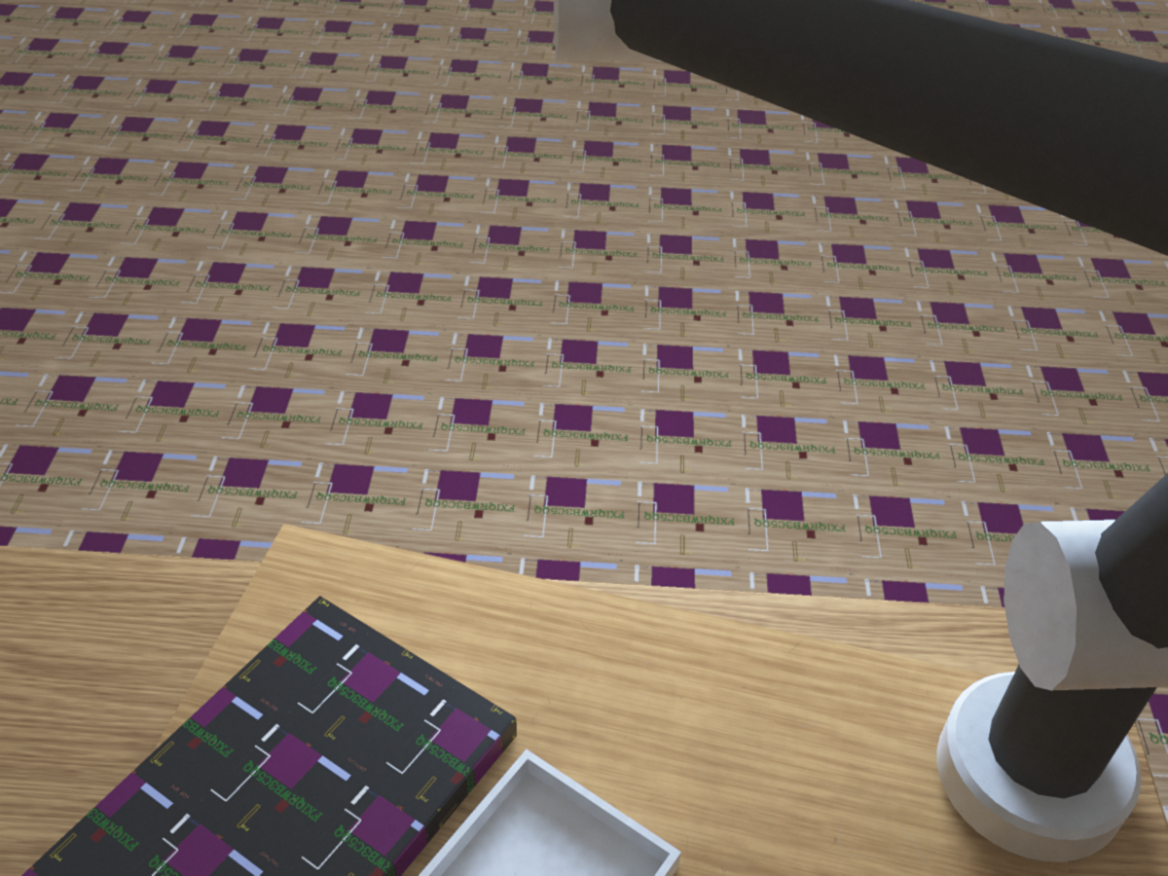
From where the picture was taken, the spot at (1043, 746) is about 2.2 feet away.
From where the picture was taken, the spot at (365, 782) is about 2.3 feet away.
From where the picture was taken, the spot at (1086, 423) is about 7.3 feet away.
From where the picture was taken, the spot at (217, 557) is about 6.4 feet away.
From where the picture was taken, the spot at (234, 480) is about 6.8 feet away.
